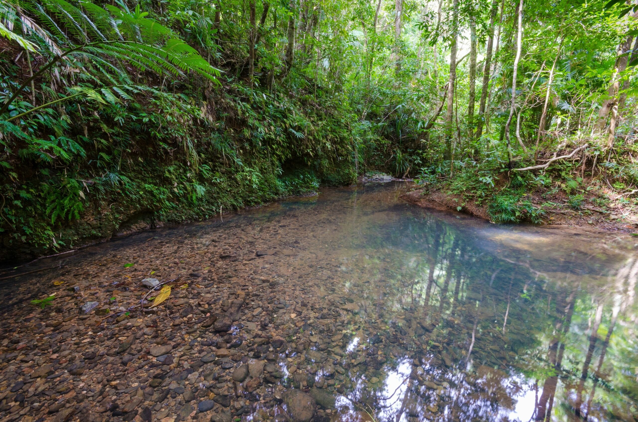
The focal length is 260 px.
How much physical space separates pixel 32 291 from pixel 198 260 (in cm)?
145

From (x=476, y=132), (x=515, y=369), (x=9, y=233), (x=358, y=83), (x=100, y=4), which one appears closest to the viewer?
(x=515, y=369)

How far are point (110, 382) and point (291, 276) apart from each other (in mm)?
1729

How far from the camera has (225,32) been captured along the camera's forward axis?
6.75 m

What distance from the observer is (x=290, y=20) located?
23.8 ft

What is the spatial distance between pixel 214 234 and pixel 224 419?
3.15 metres

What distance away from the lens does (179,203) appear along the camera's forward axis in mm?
4707

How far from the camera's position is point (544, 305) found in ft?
8.36

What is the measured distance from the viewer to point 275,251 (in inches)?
146

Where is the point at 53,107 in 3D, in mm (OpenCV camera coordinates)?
(-3407, -1327, 3320)

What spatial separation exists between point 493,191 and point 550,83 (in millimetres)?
2467

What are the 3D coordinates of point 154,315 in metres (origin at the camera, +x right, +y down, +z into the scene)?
(-1.40, 0.89, 2.21)

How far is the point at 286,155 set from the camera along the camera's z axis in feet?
24.2

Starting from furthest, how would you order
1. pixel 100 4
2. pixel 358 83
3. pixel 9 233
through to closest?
pixel 358 83 → pixel 100 4 → pixel 9 233

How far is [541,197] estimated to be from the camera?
589cm

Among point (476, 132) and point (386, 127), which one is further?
point (386, 127)

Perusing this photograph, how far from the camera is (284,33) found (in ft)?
26.6

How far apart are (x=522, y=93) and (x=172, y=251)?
8.29 metres

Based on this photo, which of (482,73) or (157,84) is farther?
(482,73)

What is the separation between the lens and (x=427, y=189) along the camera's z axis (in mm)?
8039

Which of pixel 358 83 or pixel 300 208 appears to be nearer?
pixel 300 208

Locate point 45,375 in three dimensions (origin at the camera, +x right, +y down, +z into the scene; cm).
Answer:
(-169, 102, 160)

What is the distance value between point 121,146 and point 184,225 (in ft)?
5.05
